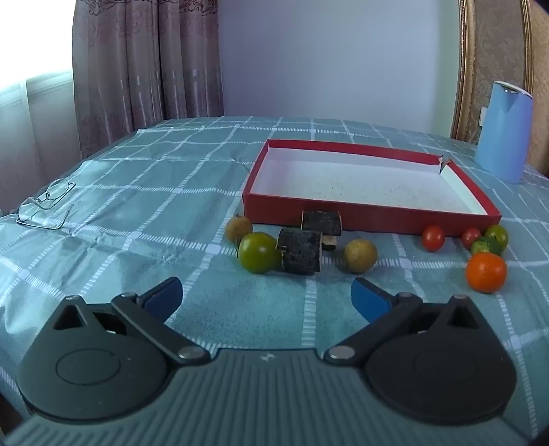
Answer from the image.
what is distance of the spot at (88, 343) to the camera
Around 5.3 cm
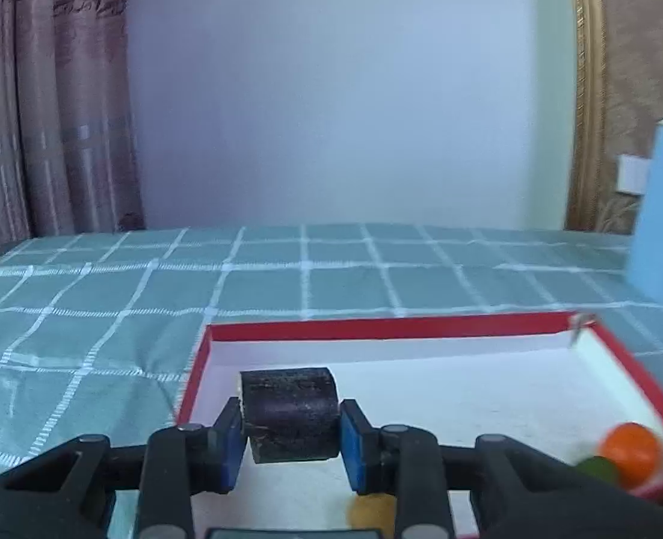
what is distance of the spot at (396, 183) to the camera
Around 111.4 cm
